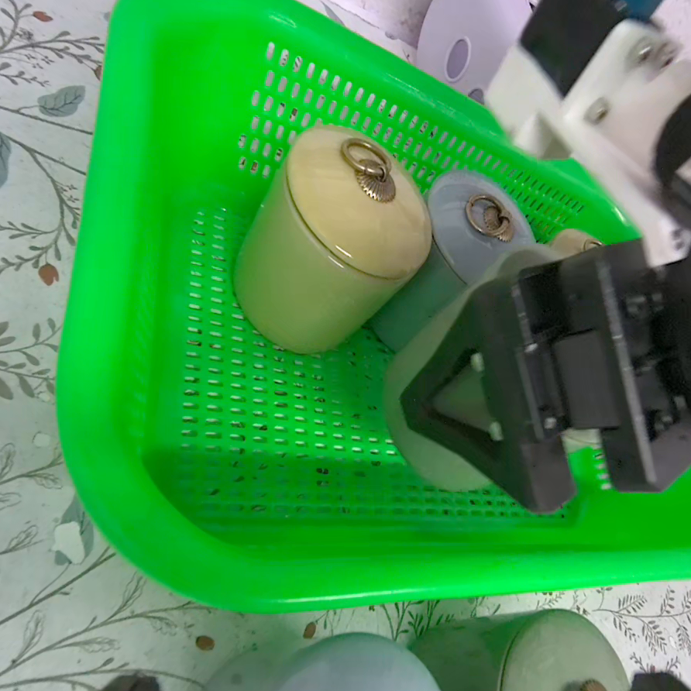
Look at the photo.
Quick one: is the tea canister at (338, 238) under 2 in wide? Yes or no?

No

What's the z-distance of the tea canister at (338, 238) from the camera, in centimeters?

22.7 cm

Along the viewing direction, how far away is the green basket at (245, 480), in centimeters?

25.6 cm

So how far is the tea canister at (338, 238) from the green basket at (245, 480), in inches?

4.6 in

